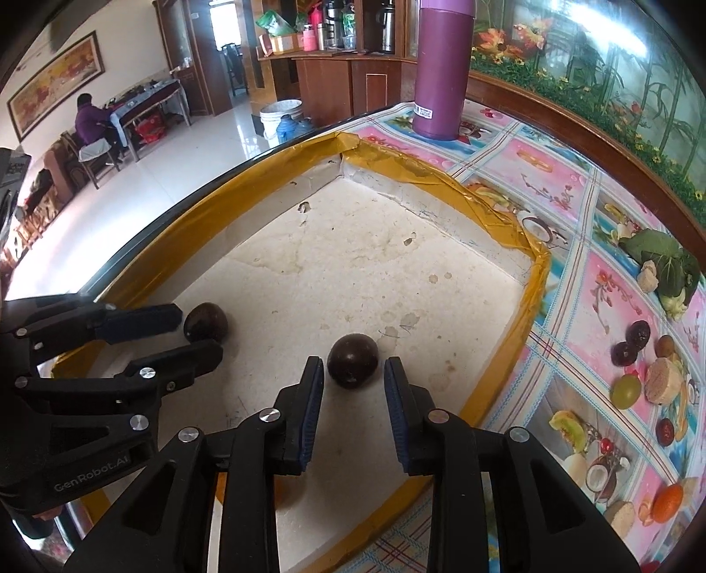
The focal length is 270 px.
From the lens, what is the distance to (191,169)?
1785mm

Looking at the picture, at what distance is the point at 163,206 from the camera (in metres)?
1.54

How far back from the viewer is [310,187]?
20.5 centimetres

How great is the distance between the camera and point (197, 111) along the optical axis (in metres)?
2.64

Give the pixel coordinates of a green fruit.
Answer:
(626, 388)

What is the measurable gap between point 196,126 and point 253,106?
1378 millimetres

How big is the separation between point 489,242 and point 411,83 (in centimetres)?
125.2

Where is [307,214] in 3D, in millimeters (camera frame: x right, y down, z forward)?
(-33, -61, 199)

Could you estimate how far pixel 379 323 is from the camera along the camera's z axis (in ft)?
0.50

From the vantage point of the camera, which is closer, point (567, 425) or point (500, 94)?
point (567, 425)

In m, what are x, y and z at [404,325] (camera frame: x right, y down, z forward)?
(0.031, 0.018, 0.151)

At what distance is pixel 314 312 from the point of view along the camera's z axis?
0.16 m

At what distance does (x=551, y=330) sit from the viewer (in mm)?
144

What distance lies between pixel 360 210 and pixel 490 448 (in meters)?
0.18

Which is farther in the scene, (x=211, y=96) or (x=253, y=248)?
(x=211, y=96)

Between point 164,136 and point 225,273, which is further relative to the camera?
point 164,136

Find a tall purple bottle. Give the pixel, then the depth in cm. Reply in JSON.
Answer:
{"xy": [441, 71], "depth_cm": 21.4}

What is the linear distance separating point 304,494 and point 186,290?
0.15 m

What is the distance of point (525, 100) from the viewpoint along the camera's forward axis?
67.2 centimetres
